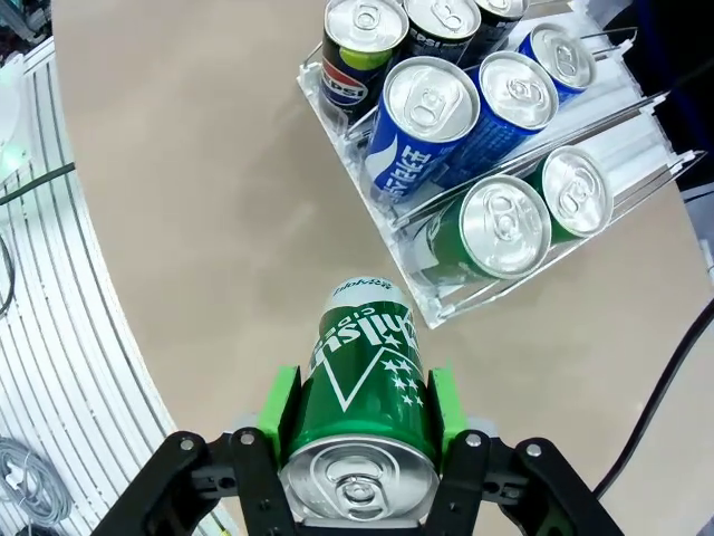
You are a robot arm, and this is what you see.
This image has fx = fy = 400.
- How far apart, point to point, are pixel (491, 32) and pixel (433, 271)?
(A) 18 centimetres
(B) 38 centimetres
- A
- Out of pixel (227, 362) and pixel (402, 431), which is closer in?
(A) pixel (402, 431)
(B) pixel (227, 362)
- A
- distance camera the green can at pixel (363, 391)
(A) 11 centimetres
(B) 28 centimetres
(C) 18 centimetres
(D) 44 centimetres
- A
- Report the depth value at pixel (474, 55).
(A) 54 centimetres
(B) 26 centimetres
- B
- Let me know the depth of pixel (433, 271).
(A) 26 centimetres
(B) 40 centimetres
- A
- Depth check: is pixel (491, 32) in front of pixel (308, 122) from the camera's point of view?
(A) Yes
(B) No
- A
